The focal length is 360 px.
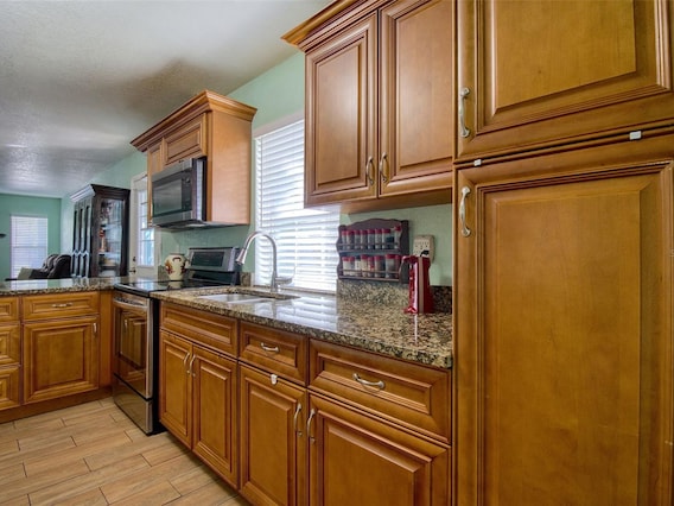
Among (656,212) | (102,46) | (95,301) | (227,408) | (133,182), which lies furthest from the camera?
(133,182)

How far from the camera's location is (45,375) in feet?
8.45

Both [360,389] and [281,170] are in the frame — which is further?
[281,170]

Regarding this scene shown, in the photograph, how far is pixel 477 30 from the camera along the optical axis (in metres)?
0.87

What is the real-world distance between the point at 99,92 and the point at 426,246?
10.1 ft

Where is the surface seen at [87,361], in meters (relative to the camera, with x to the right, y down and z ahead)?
(-1.94, 0.84, 2.75)

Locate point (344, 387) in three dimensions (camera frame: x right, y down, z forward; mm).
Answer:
(24, 425, 1131)

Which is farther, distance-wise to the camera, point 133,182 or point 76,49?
point 133,182

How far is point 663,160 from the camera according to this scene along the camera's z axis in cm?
65

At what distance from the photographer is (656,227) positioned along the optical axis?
2.14ft

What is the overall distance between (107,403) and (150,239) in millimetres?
2196

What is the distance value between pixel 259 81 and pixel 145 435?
2.59 meters

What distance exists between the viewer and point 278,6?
1.97 m

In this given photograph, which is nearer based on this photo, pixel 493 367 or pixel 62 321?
pixel 493 367

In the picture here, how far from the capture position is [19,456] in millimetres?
2057

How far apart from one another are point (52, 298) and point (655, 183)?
3319 millimetres

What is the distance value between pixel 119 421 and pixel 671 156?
312 cm

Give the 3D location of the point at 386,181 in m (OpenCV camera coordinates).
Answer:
(0.19, -0.28, 1.41)

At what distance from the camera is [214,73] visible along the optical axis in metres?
2.69

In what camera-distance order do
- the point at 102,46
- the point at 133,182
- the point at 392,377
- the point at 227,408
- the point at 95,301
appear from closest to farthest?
1. the point at 392,377
2. the point at 227,408
3. the point at 102,46
4. the point at 95,301
5. the point at 133,182

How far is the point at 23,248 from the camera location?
8497 mm

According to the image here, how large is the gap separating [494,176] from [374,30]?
97 cm

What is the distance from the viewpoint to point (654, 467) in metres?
0.65
